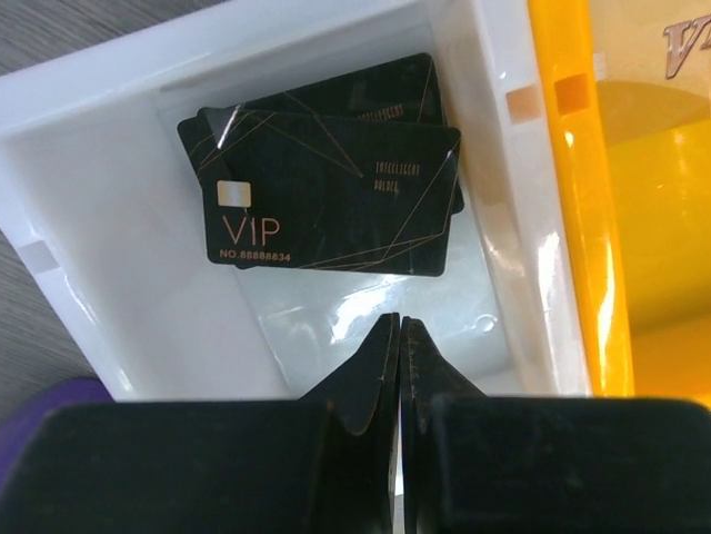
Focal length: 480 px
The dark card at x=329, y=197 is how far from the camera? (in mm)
From the viewpoint of this photo, the dark card at x=329, y=197 is 165 millimetres away.
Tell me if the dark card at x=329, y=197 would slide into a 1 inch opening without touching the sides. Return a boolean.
false
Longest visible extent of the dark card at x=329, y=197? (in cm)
Measured along its longest side, the dark card at x=329, y=197 is about 8.6 centimetres.
